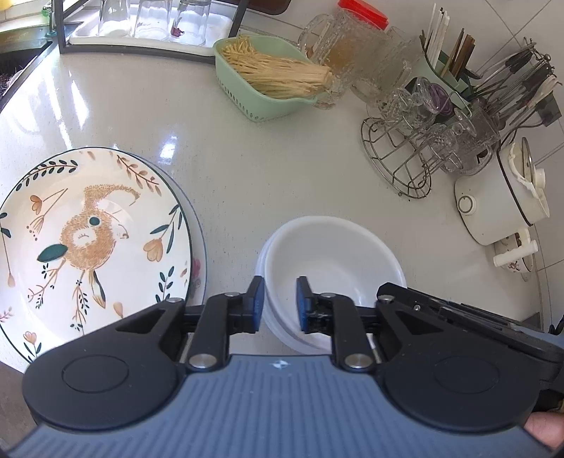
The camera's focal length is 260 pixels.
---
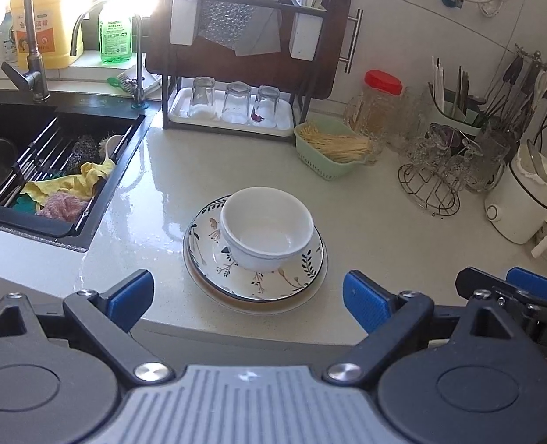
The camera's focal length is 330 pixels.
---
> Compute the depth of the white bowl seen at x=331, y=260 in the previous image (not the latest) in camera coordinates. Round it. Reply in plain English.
It's about 22 centimetres away.
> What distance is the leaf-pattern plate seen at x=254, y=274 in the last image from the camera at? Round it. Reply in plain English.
That's 43 centimetres.
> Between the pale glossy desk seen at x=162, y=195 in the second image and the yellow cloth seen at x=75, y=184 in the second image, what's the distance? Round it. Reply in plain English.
That's roughly 20 centimetres.
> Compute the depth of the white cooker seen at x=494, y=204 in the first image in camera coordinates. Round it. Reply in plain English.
37 centimetres or so.
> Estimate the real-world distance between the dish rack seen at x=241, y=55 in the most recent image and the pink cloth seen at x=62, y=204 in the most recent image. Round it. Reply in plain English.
~43 centimetres
